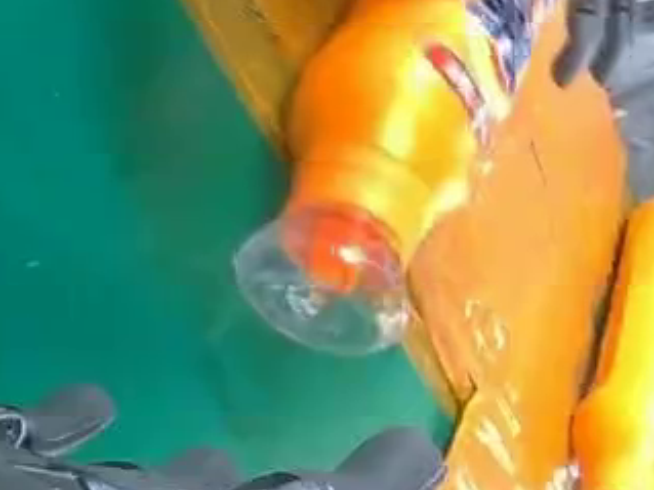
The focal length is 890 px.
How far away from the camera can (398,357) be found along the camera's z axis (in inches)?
16.71

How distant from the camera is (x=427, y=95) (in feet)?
1.05

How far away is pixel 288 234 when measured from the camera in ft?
0.97

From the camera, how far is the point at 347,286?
0.968ft

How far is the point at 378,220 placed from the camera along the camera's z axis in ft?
0.99

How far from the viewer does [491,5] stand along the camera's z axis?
350 millimetres

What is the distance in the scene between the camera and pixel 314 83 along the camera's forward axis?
1.083ft

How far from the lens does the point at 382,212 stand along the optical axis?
0.993ft

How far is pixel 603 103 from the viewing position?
26.50 inches
